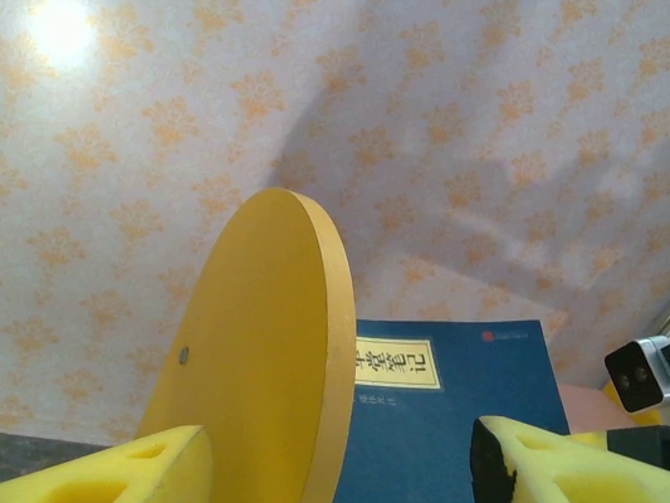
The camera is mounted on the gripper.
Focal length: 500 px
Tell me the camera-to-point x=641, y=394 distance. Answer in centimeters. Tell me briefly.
Approximately 31.2 cm.
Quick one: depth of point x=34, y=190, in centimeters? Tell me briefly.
Looks like 52.2 cm.
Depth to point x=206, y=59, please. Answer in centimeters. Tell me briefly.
Estimated at 50.3 cm.
